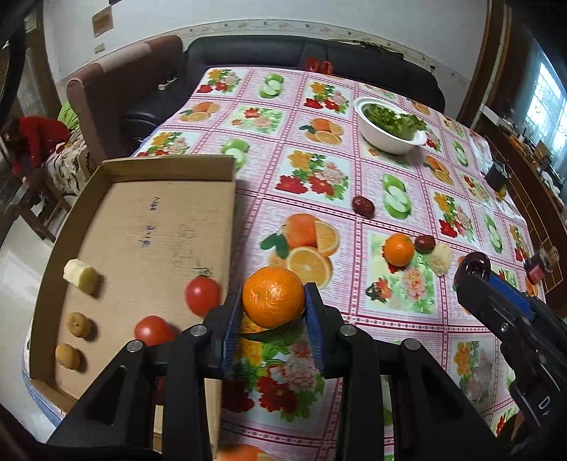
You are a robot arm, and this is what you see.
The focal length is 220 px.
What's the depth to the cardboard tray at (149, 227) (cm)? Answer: About 22.2 cm
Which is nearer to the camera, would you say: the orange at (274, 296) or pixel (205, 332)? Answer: Pixel (205, 332)
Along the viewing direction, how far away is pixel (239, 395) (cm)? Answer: About 14.2 cm
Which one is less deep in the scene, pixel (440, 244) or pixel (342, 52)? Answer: Pixel (440, 244)
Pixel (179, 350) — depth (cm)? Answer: About 6.6 cm
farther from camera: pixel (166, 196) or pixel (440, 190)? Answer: Pixel (440, 190)
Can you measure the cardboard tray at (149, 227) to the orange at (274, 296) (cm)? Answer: About 18.8 cm
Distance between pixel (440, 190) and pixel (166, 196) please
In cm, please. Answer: About 43.4 cm
